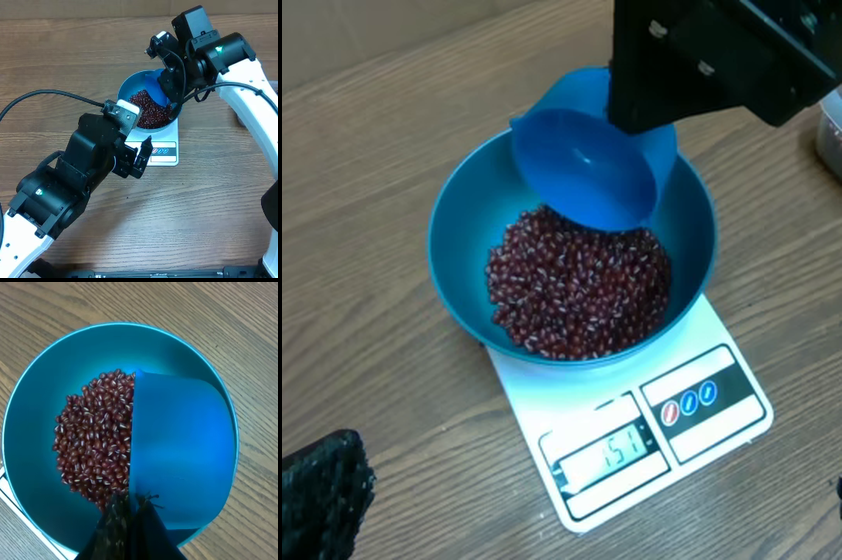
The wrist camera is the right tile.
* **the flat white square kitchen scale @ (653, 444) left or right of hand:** Right
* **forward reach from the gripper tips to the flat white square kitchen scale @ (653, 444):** 0.173 m
